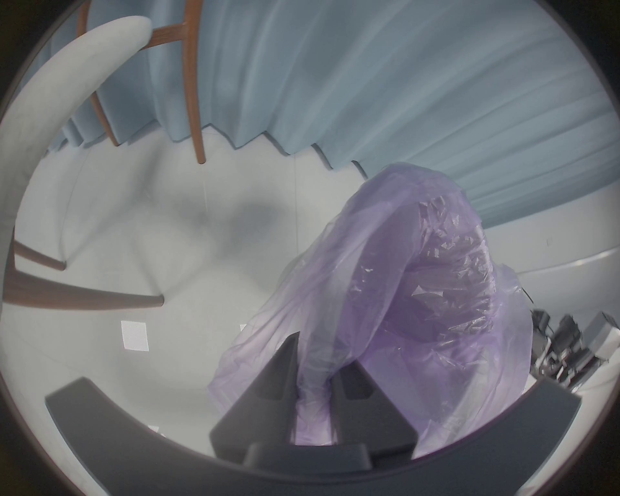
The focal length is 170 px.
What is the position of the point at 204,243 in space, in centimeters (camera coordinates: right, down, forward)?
(-27.8, -1.4, 39.9)

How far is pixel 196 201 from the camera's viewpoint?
406 mm

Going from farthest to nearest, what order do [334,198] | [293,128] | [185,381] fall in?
1. [334,198]
2. [293,128]
3. [185,381]

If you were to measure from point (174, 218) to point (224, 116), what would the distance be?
339mm

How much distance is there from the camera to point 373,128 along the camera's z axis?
431mm

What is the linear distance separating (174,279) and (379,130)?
0.703m

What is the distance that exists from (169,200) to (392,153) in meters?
0.757

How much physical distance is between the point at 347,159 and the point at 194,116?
1.686 ft

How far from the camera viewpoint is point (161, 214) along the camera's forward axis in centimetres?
34.9

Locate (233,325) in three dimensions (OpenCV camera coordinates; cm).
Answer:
(-18.9, 19.2, 37.6)

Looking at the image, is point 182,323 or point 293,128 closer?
point 182,323

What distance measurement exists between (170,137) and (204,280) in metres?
0.470

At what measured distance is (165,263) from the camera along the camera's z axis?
0.335 meters

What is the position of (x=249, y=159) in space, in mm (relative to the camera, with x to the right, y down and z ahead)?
(-202, -297, 503)

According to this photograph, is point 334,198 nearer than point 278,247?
No

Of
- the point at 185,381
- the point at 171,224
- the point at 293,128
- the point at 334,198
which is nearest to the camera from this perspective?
the point at 185,381

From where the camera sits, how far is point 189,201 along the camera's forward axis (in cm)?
39.5

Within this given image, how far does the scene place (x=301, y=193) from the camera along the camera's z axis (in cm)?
57.1

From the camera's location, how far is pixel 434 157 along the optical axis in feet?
1.756

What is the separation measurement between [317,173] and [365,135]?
0.228 m

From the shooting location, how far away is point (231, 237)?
1.436ft

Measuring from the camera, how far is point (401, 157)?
0.532m

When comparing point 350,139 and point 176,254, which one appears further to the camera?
point 350,139
